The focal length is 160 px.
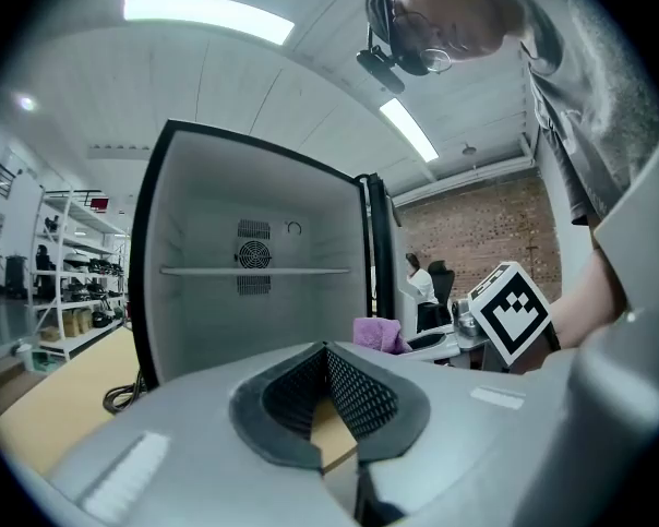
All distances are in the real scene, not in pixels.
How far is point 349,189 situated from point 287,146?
233.3 cm

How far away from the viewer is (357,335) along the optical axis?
0.679ft

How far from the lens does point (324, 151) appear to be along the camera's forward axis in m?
2.181

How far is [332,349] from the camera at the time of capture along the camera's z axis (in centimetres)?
9.6

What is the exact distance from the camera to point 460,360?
11.9 cm

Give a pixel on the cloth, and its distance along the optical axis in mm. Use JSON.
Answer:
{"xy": [376, 334], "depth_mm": 189}

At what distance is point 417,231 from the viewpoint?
308.3 cm

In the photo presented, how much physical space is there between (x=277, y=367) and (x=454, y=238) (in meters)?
3.408

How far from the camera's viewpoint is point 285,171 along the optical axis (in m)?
0.286

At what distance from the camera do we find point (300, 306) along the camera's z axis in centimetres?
47.9

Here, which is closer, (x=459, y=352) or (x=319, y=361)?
(x=319, y=361)

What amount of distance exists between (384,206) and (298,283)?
0.315 m

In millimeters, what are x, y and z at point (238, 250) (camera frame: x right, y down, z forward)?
(-230, -33, 382)

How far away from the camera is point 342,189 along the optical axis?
14.54 inches

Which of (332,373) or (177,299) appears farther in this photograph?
(177,299)

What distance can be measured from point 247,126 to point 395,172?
2480 millimetres

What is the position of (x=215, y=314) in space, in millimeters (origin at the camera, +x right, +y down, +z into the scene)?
(-271, 123, 334)

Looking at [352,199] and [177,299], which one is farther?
[352,199]
